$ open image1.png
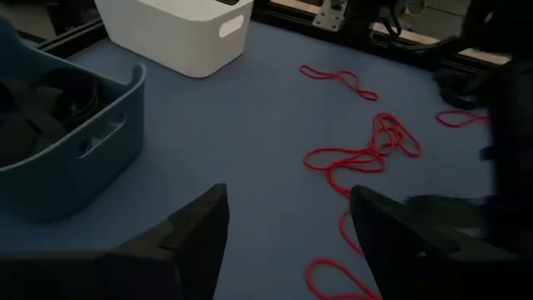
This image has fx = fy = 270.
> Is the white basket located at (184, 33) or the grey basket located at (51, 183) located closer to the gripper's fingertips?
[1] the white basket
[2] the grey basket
2
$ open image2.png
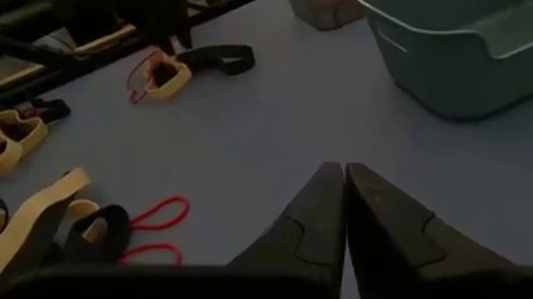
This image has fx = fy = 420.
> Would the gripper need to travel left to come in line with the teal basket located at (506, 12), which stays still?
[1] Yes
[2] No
2
